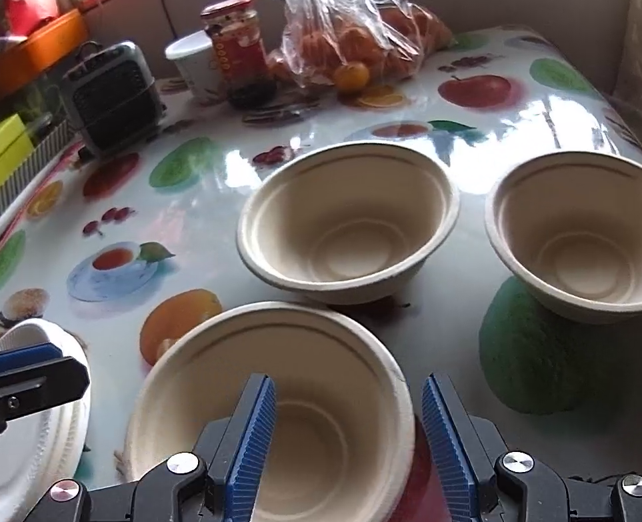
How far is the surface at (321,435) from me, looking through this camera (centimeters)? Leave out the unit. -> 19.6
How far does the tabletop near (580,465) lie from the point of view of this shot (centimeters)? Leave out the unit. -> 15.0
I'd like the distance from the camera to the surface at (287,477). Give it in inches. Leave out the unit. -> 7.3
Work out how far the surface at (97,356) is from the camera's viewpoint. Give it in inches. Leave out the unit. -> 10.5
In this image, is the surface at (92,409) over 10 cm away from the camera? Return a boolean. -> true
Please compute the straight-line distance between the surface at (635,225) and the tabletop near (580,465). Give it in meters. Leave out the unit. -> 0.152
